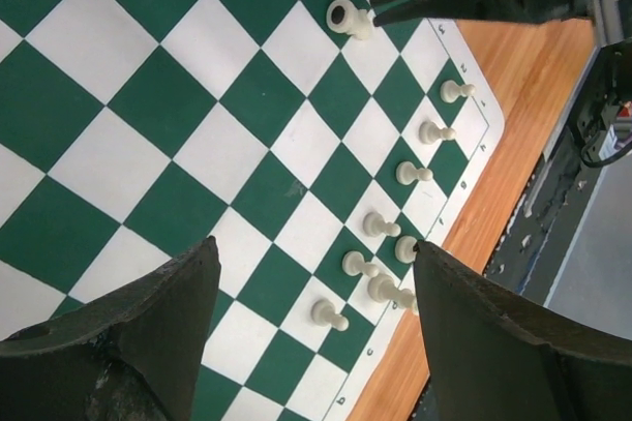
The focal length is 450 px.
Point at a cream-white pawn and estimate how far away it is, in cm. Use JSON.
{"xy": [453, 91], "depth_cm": 31.9}
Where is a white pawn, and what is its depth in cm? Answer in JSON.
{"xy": [326, 317], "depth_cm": 27.1}
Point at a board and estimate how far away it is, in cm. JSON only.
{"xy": [130, 107], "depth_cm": 19.7}
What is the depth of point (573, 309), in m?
0.515
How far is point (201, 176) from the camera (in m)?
0.221
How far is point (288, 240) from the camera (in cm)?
25.8
